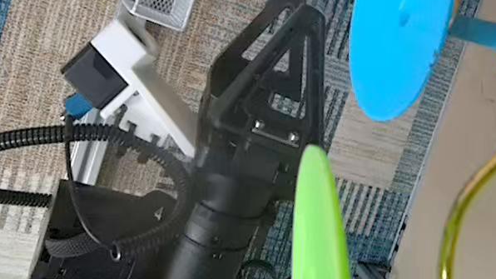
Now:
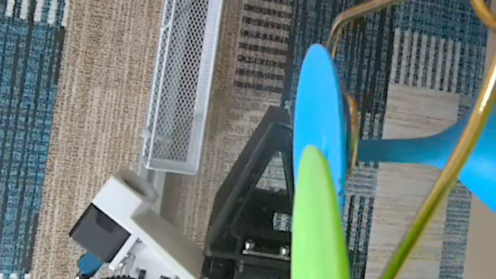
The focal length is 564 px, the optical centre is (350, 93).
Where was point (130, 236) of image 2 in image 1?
[127, 87]
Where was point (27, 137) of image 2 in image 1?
out of view
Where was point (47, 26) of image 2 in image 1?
out of view
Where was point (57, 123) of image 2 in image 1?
out of view
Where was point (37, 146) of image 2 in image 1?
out of view
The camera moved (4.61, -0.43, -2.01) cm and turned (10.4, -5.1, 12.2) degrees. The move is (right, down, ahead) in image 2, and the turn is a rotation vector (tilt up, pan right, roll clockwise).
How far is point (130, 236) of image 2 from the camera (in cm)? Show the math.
In image 1: (127, 87)
Lens distortion: small, but non-square pixels can throw off triangulation
Estimated depth ≈ 35.4 cm
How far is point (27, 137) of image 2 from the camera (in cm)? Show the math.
In image 1: out of view, so can't triangulate
Estimated depth ≈ 61.6 cm
